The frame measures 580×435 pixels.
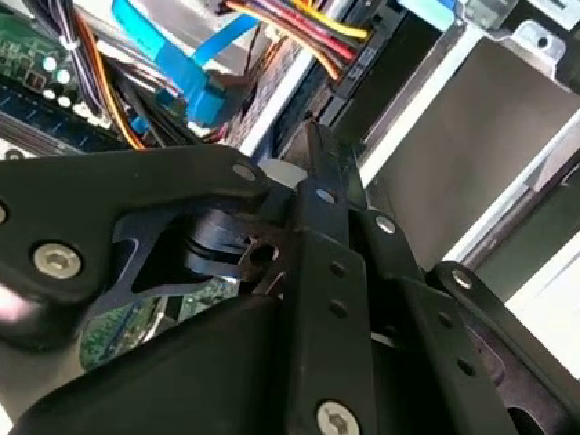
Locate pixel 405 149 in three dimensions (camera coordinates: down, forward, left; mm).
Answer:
(-40, 321, -68)

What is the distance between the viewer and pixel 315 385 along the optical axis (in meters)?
0.071

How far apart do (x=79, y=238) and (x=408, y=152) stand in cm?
26.2

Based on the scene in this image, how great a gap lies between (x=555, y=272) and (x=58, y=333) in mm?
406

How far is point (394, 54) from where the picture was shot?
0.168 meters

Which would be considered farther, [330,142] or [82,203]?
[330,142]

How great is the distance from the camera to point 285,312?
8.7cm

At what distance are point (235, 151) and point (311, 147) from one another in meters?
0.031

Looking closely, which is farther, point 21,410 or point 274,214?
point 274,214

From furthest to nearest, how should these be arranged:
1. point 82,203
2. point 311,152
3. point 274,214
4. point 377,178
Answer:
point 377,178, point 311,152, point 274,214, point 82,203

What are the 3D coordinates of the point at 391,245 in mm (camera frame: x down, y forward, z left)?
(6, 122, -22)

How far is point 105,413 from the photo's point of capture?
63 mm

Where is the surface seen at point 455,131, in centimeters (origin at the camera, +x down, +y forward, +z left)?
(-4.3, 27.5, -8.3)

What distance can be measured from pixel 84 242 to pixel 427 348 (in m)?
0.055

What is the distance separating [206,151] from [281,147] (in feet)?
0.240

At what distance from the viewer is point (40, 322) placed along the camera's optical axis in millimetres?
70

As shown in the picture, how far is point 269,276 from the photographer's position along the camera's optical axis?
4.12 inches

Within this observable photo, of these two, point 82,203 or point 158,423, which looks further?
point 82,203

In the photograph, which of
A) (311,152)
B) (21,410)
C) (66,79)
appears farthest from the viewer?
(66,79)

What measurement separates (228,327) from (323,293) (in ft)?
0.054

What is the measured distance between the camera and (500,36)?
0.162 metres

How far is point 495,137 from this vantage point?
0.780 ft

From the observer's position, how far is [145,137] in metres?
0.294
